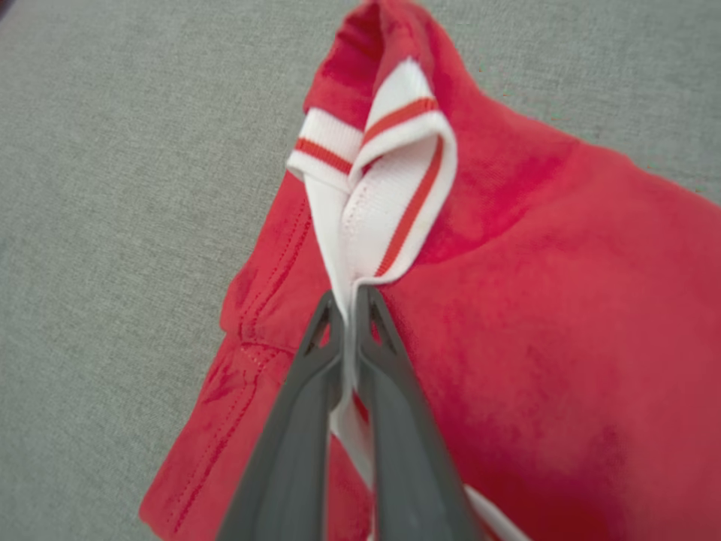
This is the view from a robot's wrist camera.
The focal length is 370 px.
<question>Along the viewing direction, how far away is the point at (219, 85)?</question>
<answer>~7.6 in</answer>
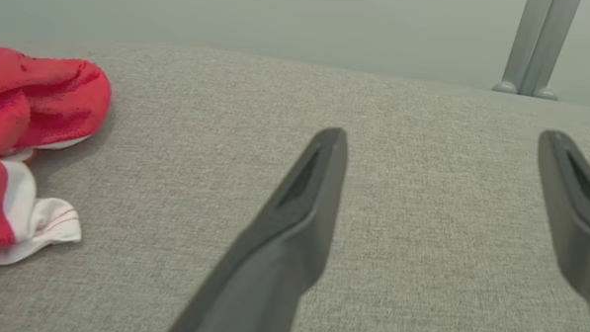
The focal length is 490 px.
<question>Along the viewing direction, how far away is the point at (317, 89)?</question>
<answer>~14.4 in</answer>
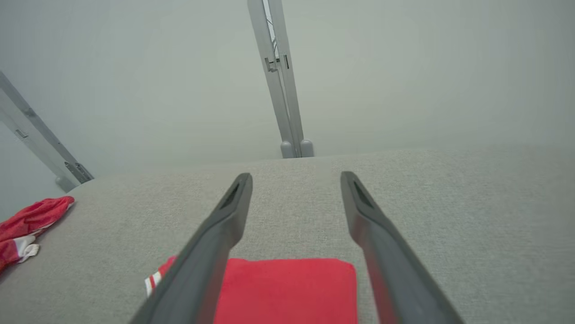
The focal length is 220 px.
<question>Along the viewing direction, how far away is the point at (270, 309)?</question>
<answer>~7.8 in</answer>
